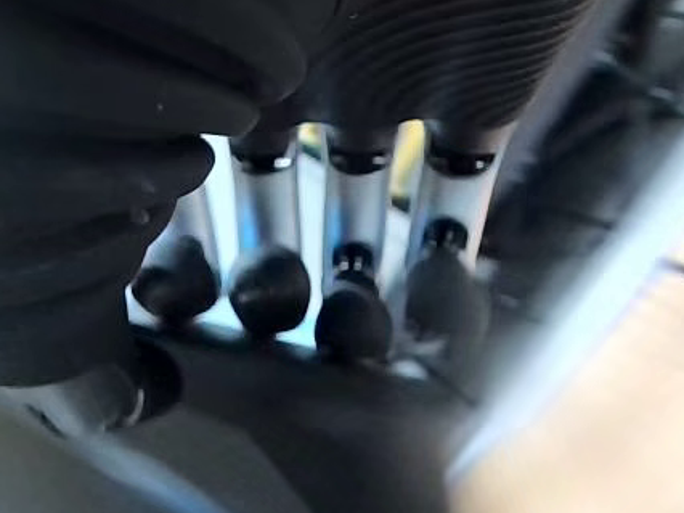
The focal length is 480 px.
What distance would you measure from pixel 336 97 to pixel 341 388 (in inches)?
2.22

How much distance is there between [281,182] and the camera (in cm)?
11.0

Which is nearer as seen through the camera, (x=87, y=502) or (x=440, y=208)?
(x=87, y=502)

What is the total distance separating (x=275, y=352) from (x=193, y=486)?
31mm

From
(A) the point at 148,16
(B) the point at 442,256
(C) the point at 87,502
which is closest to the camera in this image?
(A) the point at 148,16

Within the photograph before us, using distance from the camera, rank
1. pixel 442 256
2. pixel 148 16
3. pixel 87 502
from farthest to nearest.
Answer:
pixel 442 256 > pixel 87 502 > pixel 148 16

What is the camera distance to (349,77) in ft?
0.258

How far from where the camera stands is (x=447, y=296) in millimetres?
114

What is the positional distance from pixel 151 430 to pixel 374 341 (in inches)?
1.96

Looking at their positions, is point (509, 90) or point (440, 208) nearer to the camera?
point (509, 90)

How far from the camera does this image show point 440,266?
0.116 m

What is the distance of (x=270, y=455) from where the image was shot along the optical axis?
0.298 feet

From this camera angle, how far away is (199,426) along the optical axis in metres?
0.090

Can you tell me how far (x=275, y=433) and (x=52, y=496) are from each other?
0.134 ft

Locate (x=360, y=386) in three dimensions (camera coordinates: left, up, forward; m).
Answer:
(-0.004, -0.028, 0.103)

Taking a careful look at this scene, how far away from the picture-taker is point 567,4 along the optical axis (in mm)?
71

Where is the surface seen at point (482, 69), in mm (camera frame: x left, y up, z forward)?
(-20, 27, 78)

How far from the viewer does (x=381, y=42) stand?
0.231ft

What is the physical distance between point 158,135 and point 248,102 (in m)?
0.012

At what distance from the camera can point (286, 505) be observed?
87mm

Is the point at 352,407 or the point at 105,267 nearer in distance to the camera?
the point at 105,267

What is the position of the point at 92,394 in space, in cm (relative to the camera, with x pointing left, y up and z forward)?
(4.2, -2.3, 7.7)
